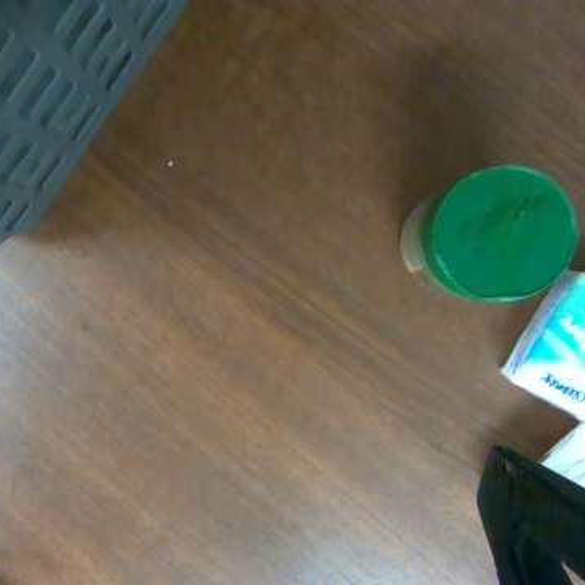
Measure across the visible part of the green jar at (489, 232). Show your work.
Physical size: about 6.4 cm
Edges: (489, 168), (489, 301)
Size in the image = 301 - 168 = 133 px
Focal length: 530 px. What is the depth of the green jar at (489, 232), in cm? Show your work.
Depth = focal length * physical size / size in the image = 530 * 6.4 / 133 = 25.5 cm
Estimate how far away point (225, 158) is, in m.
0.355
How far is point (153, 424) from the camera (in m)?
0.369
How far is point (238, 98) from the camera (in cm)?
35.2
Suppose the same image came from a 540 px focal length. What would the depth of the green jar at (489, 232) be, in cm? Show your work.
Depth = focal length * physical size / size in the image = 540 * 6.4 / 133 = 26.0 cm
